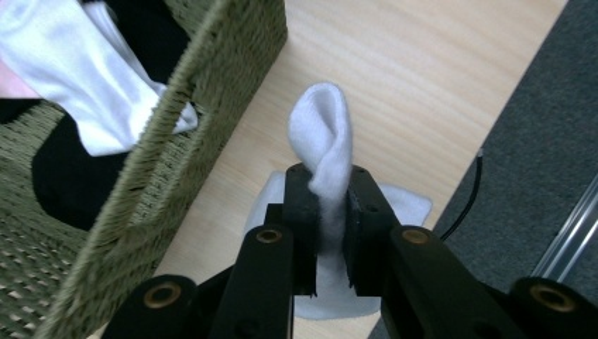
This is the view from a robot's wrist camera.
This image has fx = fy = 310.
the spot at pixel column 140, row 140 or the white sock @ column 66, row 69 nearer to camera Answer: the spot at pixel column 140, row 140
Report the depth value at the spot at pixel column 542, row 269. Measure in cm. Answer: 88.5 centimetres
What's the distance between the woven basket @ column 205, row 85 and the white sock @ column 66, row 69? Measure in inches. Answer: 5.0 inches
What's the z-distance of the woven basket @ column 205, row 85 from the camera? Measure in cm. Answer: 15.9 centimetres
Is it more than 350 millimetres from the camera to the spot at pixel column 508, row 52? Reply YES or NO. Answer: NO
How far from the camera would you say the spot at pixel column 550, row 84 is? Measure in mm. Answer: 853 millimetres
